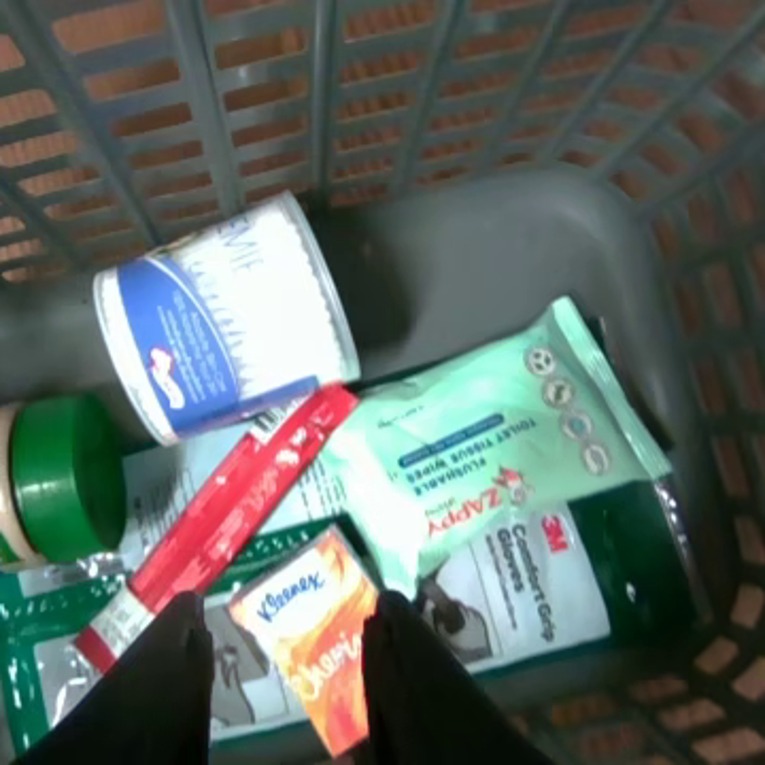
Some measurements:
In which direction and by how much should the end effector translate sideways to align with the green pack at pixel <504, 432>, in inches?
The lateral shift required before the jaws line up with the green pack at pixel <504, 432> is 4 inches right.
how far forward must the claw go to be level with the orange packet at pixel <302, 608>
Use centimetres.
The along-axis distance from the fingertips to the orange packet at pixel <302, 608> works out to 13 centimetres.
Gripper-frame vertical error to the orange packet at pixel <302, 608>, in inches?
The up/down move of the end effector in its own frame that lines it up with the orange packet at pixel <302, 608> is 5 inches down.
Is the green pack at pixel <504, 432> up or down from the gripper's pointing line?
In the end effector's frame, the vertical direction toward the green pack at pixel <504, 432> is down.
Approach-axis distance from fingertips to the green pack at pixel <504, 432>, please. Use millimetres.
Measured along the approach axis, the fingertips are short of the green pack at pixel <504, 432> by 180 millimetres.
